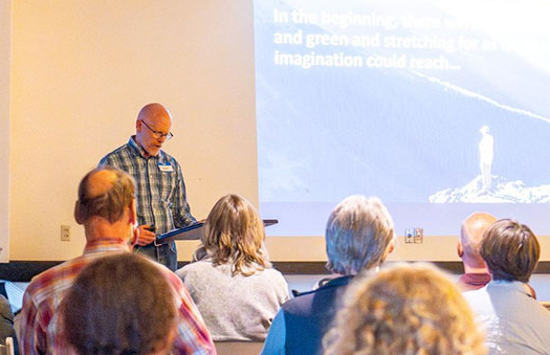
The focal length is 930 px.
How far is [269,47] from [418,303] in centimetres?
522

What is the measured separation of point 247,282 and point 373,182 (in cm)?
349

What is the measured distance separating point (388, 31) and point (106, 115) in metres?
2.17

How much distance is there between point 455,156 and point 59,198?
9.68ft

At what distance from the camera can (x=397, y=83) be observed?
6966 mm

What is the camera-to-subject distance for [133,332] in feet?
4.91

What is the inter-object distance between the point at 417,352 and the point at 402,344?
0.03 m

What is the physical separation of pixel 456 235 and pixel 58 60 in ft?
10.5

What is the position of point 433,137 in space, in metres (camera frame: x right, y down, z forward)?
(1.18, -0.30, 7.04)

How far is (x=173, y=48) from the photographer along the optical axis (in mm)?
6505

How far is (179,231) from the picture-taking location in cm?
458

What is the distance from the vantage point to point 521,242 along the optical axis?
3.17 m

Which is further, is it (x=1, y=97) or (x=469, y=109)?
(x=469, y=109)

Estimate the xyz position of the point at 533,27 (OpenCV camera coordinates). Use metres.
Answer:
(1.97, -1.14, 7.26)

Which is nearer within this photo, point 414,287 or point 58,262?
point 414,287

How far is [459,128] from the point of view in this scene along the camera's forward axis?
710 centimetres

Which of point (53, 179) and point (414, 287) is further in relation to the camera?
point (53, 179)

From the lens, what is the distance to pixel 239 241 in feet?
11.9

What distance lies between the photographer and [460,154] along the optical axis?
23.3 ft

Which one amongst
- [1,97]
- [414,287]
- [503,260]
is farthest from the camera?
[1,97]

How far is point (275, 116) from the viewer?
6.73 meters

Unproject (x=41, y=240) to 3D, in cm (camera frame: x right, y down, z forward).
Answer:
(-158, 43, 624)

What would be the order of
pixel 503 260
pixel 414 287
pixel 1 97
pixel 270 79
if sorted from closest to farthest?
pixel 414 287 → pixel 503 260 → pixel 1 97 → pixel 270 79
